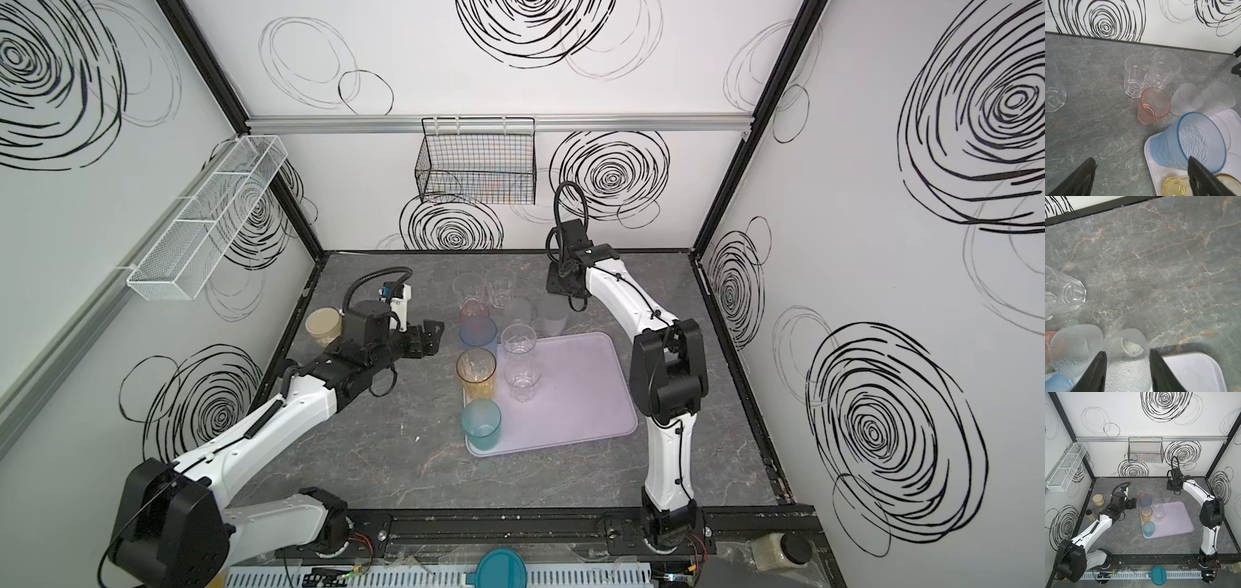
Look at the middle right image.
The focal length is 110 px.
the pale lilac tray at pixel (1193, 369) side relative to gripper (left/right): right
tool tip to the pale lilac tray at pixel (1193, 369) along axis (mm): 59
